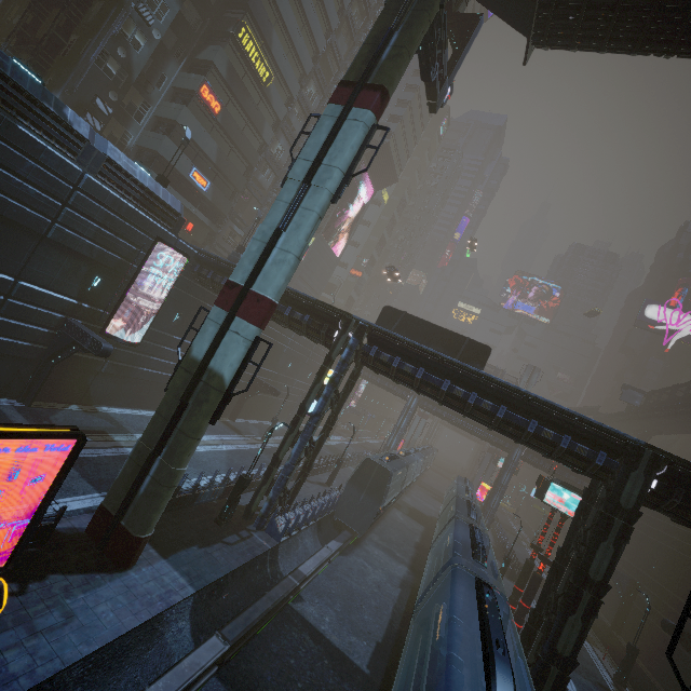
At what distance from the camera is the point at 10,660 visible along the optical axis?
768 centimetres

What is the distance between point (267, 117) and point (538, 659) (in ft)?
148

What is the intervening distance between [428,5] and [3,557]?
21900 mm

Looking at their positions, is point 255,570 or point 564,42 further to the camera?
point 564,42

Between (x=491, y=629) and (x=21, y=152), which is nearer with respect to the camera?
(x=491, y=629)

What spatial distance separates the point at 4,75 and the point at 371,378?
4226 centimetres

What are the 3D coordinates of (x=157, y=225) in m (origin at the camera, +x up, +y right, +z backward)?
(7.18, -11.23, -20.59)

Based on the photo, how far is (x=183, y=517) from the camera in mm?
15656

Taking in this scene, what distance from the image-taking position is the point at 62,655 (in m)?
8.25

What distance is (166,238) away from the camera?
21438mm

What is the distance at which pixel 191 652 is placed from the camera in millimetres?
10305

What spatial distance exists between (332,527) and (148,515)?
15783 mm

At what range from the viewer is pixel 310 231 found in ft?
41.1

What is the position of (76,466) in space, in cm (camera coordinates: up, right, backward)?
(-538, -1193, -1530)

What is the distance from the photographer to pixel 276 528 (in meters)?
17.8

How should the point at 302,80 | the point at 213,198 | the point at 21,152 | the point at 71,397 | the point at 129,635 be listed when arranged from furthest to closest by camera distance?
the point at 302,80
the point at 213,198
the point at 71,397
the point at 21,152
the point at 129,635

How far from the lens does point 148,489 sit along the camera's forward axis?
38.1ft

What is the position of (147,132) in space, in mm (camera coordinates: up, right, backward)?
(17937, -16666, -29062)

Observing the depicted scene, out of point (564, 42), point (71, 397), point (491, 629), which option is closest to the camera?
point (491, 629)

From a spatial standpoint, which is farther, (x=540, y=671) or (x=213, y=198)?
(x=213, y=198)

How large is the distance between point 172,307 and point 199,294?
2137 mm

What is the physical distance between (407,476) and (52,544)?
108ft

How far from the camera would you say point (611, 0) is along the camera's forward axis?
14.4m
